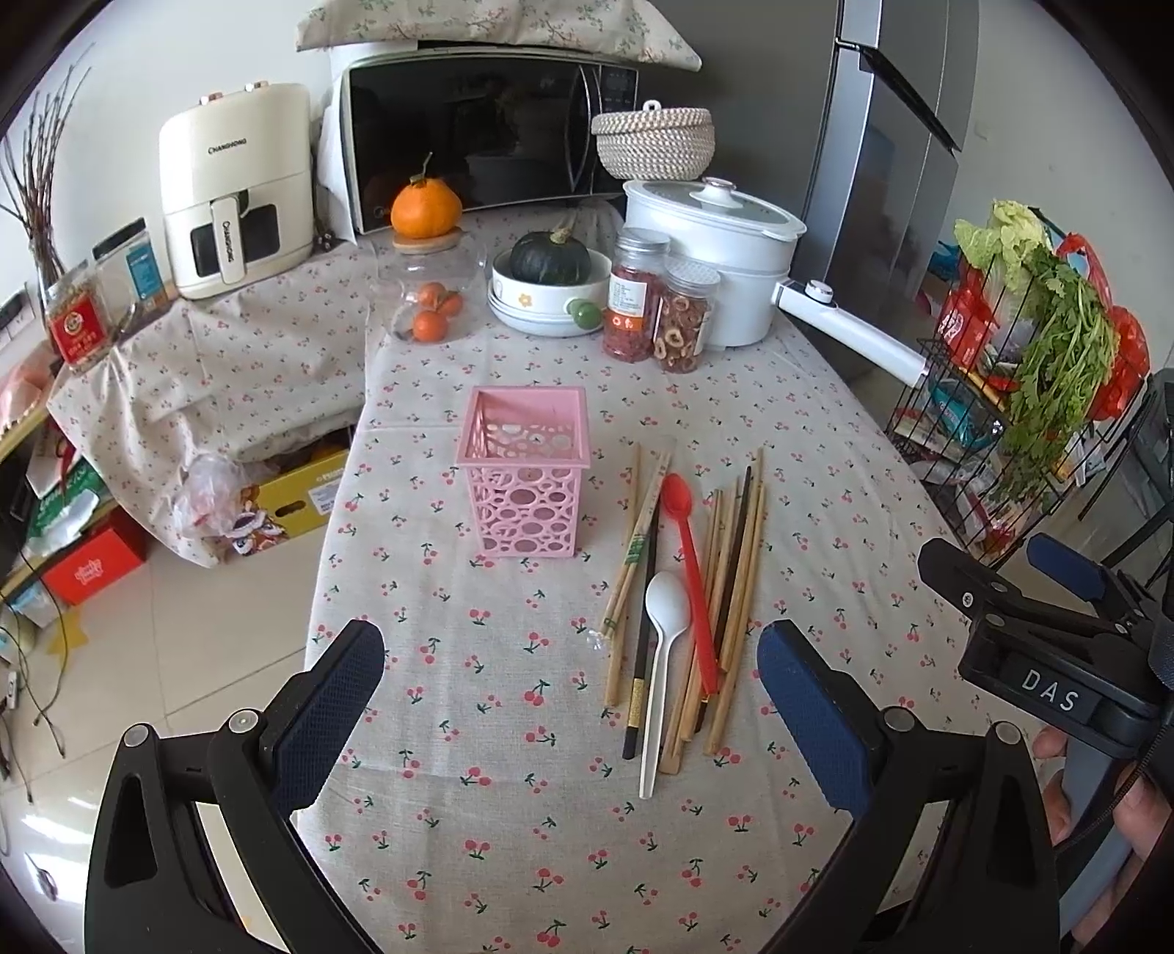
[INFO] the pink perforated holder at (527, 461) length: 11.8 cm.
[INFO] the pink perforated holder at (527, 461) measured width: 6.9 cm.
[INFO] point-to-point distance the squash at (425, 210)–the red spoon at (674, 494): 39.1 cm.
